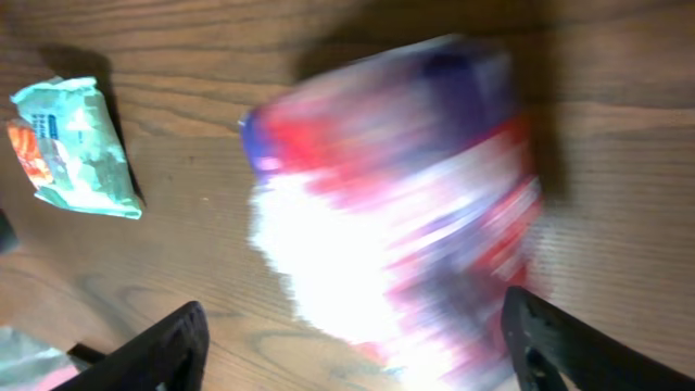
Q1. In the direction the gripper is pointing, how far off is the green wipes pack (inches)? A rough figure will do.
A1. 7

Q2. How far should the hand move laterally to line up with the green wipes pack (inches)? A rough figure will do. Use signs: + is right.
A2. -8

